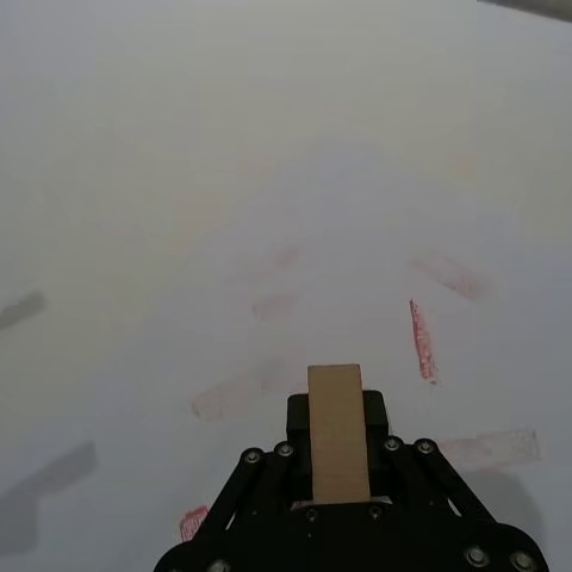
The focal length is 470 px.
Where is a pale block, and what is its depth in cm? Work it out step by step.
Location: (336, 433)
Edge pixels: (310, 435), (365, 432)
Size in pixels = √((365 - 310)² + (435 - 432)²) = 55 px
True size ≈ 1.7 cm
Depth = focal length · true size / size in pixels = 470 · 1.7 / 55 = 14.5 cm
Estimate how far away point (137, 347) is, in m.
0.218
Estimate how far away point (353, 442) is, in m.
0.148
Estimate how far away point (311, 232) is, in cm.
23.4
